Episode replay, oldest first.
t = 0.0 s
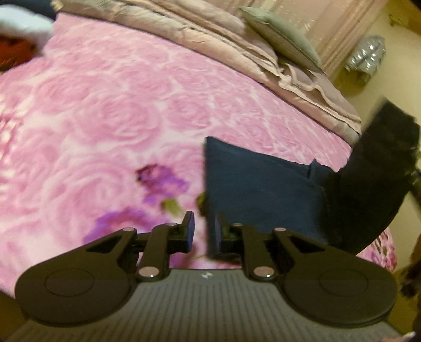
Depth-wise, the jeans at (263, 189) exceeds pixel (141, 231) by 0.107 m.
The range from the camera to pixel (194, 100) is 0.385 m.
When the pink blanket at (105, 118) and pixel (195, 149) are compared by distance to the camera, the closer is the pink blanket at (105, 118).
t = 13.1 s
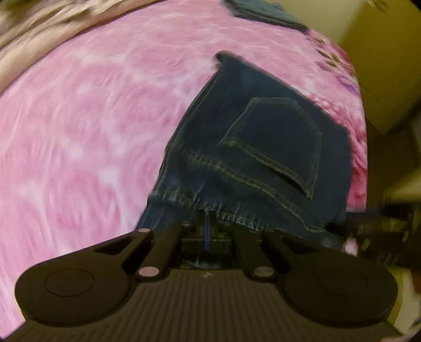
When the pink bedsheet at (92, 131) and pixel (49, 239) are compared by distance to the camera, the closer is pixel (49, 239).
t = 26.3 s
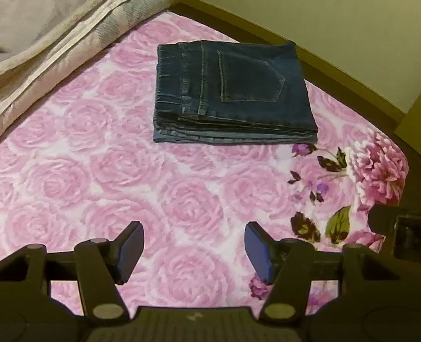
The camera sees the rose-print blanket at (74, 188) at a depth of 0.501 m.
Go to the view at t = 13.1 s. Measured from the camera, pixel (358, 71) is 1.092 m away.
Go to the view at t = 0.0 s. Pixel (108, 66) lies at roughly 0.316 m from the camera.
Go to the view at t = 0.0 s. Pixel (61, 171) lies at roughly 0.160 m from the camera.
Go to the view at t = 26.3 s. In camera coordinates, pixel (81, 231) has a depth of 0.460 m.
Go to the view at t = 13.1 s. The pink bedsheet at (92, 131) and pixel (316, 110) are 0.342 m apart.
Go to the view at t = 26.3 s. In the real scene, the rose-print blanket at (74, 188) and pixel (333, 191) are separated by 0.479 m, point to point.
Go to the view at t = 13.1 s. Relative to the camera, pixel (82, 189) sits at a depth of 0.186 m.
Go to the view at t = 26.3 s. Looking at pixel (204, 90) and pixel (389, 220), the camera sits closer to pixel (389, 220).
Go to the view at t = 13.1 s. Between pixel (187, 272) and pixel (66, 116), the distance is 0.287 m.
